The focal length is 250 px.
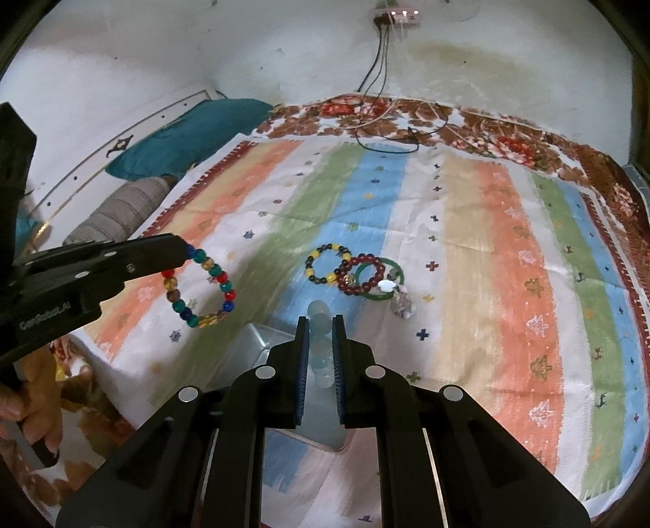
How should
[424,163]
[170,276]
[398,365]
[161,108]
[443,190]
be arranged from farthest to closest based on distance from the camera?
[161,108] → [424,163] → [443,190] → [398,365] → [170,276]

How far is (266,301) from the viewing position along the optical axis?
0.35 metres

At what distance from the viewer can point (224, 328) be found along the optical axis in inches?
12.72

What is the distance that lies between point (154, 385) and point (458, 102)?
1190mm

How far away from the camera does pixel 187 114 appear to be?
85.7cm

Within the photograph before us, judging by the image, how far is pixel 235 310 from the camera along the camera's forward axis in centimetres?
34.3

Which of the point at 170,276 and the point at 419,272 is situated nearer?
the point at 170,276

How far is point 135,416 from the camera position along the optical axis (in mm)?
223

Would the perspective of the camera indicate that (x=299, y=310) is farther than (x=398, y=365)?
Yes

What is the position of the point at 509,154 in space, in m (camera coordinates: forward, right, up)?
(0.579, 0.593, 0.358)

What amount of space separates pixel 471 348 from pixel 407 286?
0.412 ft

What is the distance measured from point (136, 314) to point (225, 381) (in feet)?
0.84

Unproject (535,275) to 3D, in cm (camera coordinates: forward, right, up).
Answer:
(31.0, 35.7, -1.7)

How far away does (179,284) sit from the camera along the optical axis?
39.2 centimetres

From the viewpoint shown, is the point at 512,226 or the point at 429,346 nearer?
the point at 429,346

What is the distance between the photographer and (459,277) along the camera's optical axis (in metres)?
0.34

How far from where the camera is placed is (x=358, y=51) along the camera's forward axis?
2.308 feet

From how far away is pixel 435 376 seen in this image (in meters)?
0.25

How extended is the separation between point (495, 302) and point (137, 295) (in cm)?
60.9

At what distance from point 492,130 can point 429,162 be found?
14.72 inches

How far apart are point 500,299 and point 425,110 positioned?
777 mm

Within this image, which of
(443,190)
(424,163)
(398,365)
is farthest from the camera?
(424,163)

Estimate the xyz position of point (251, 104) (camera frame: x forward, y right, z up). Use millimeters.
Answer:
(882, -312, 693)
